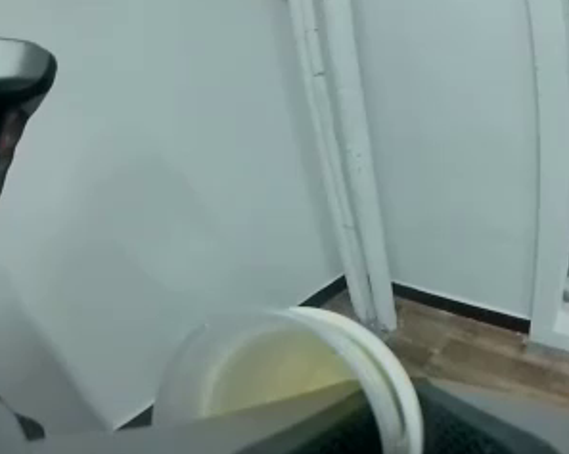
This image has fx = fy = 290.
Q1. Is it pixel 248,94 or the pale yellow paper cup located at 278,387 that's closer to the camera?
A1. The pale yellow paper cup located at 278,387

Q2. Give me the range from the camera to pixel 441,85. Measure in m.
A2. 0.789m

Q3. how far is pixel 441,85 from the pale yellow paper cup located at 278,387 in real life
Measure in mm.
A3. 987mm

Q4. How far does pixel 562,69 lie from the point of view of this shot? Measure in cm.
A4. 45.8cm

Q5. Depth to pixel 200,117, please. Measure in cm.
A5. 115.8cm

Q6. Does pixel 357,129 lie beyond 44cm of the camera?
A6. Yes

